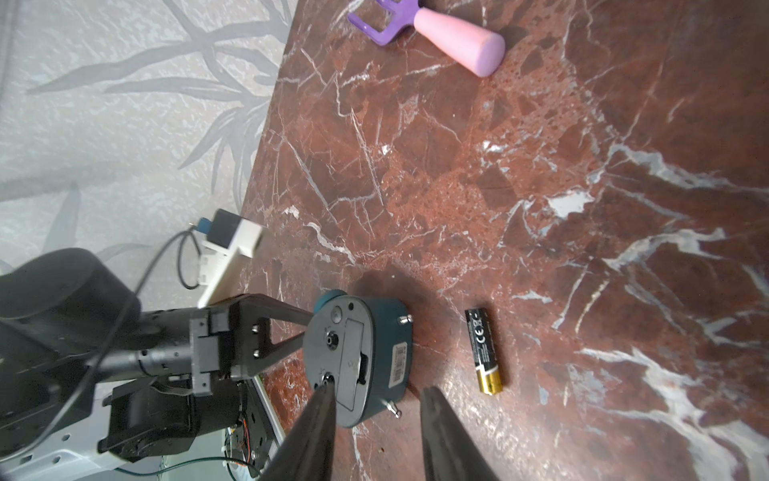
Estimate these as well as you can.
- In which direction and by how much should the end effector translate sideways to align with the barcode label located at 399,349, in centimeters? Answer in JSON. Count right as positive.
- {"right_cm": 1.7}
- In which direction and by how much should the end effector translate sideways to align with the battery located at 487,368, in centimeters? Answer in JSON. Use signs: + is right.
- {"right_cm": 6.9}
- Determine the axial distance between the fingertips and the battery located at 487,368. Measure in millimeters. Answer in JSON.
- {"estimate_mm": 57}
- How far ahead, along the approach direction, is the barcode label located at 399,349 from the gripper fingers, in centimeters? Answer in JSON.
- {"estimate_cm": 8.8}
